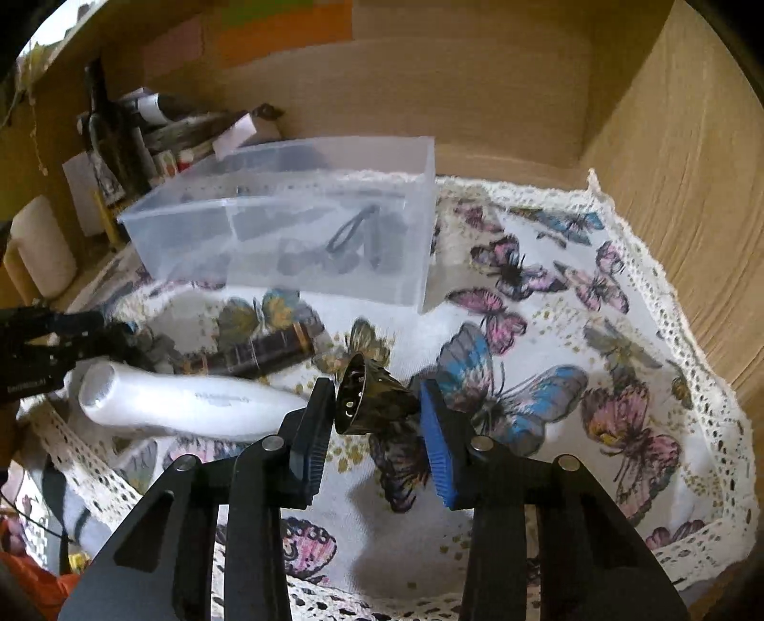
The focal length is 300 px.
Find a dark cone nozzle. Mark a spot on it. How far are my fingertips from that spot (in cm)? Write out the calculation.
Where the fingertips would meet: pixel (376, 398), depth ~ 12.9 cm
Dark cone nozzle: pixel (372, 400), depth ~ 10.2 cm
Forward = object depth - fingertip depth = 10.2 - 12.9 = -2.7 cm
Right of the fingertips ~ -0.2 cm
Down from the fingertips ~ -0.7 cm
Total distance = sqrt(forward**2 + right**2 + down**2) = sqrt((-2.7)**2 + (-0.2)**2 + (-0.7)**2) = 2.8 cm
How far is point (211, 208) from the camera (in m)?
0.157
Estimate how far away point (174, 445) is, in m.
0.120
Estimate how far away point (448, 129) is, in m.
0.326
